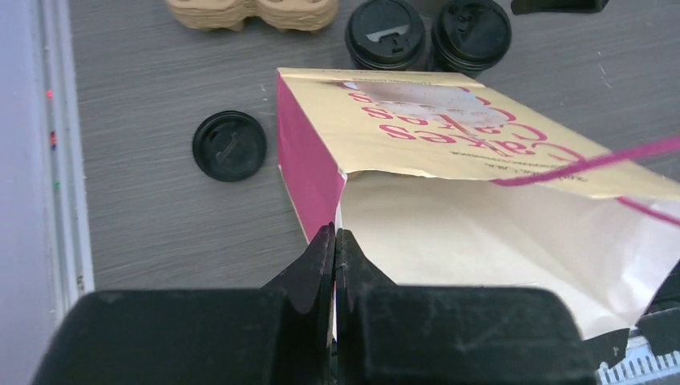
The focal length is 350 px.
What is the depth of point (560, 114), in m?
0.476
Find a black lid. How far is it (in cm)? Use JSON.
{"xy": [230, 139], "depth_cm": 44.4}
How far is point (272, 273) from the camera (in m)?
0.422
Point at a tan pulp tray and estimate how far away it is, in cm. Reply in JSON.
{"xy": [305, 15], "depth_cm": 41.9}
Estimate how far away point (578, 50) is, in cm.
49.6
